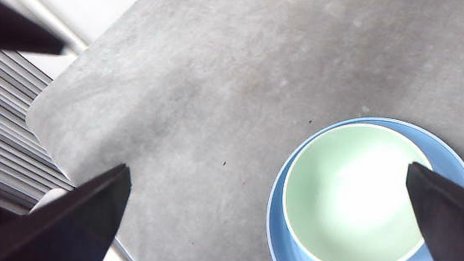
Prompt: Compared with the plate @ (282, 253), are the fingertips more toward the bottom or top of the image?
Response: Top.

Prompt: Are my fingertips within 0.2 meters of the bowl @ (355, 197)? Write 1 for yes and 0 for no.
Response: 0

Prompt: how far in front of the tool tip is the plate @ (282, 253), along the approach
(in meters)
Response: Approximately 0.178 meters.

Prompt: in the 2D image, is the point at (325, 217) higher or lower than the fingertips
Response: Lower.

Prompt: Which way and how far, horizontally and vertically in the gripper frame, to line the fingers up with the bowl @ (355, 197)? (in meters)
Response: Right 0.089 meters, then down 0.175 meters.

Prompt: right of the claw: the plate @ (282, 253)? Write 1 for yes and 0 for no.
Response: 1

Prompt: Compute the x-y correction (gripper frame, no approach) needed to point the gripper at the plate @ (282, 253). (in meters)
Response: Right 0.014 meters, then down 0.213 meters.

